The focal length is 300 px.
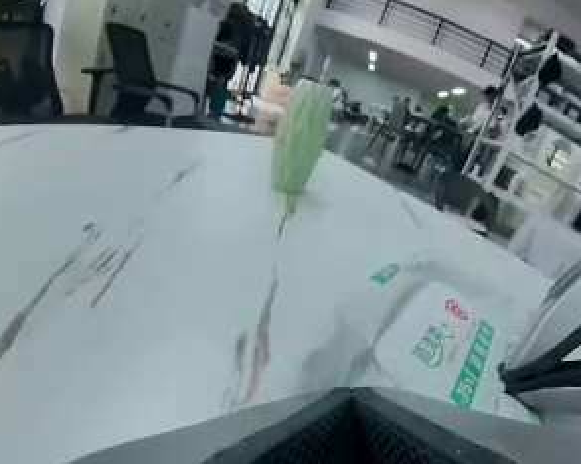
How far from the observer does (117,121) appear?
151.0 centimetres

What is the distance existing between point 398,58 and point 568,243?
451.9 cm

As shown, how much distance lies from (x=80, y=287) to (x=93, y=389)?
6.4 cm

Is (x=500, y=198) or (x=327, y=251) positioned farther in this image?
(x=500, y=198)

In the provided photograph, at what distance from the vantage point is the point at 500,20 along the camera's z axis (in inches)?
157.87

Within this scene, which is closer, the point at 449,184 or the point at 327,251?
the point at 327,251

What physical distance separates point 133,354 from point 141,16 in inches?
101.40

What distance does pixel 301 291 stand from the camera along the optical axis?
0.638 feet

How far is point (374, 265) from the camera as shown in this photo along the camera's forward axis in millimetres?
251

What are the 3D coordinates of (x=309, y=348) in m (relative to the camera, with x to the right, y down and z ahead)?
(0.009, 0.061, 0.150)

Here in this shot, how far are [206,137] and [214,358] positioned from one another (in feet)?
1.378

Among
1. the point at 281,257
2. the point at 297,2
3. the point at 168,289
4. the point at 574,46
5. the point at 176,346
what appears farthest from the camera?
the point at 297,2

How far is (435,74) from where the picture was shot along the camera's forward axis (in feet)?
15.010

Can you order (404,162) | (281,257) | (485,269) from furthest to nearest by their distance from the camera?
(404,162) > (485,269) > (281,257)

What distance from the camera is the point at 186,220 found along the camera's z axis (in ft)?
0.779

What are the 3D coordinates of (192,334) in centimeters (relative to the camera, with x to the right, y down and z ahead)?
(-4.8, 4.9, 14.1)

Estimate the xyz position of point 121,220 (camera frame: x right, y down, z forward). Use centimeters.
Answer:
(-12.4, -0.9, 21.1)

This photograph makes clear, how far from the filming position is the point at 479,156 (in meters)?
2.583

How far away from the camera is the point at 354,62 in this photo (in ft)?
16.290

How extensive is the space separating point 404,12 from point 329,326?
6063 mm

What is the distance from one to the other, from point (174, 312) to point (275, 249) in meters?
0.099

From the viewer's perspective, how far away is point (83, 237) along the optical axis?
0.596 ft

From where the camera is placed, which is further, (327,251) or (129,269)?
(327,251)
